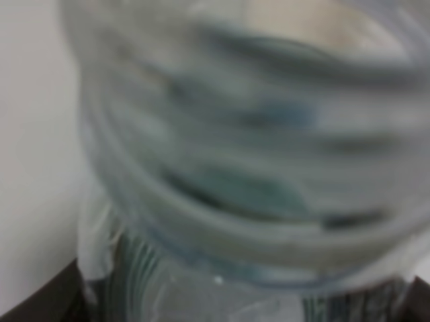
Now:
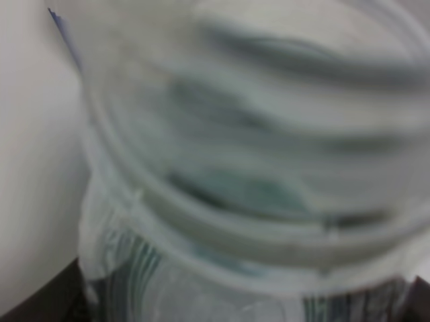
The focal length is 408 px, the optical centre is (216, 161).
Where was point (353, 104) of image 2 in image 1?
out of view
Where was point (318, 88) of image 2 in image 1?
out of view
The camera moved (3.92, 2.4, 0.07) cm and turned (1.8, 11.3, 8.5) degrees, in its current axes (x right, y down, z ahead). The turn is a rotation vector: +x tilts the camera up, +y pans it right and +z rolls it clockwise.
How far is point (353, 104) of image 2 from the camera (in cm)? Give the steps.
Match in image 1: out of view, so can't triangulate
Depth ≈ 26.3 cm
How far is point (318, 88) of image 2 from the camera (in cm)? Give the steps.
Match in image 1: out of view, so can't triangulate
Depth ≈ 26.5 cm
